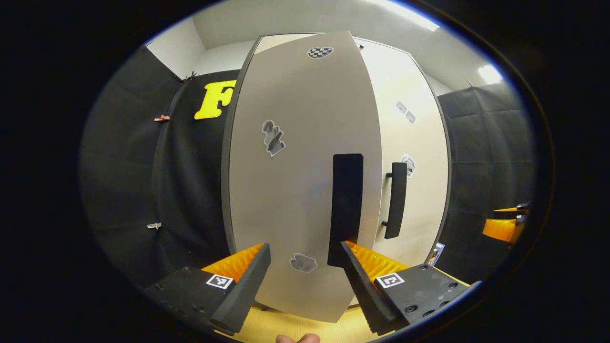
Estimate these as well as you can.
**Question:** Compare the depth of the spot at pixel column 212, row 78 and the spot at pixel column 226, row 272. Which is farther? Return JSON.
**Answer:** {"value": "spot at pixel column 212, row 78"}

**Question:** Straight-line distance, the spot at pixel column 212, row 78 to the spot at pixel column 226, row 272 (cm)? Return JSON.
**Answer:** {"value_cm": 118.7}

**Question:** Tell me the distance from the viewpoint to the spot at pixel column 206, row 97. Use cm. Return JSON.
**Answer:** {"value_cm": 69.3}

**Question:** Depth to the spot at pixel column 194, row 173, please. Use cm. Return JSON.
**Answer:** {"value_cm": 67.6}

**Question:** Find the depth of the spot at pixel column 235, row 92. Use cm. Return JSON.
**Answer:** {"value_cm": 25.5}

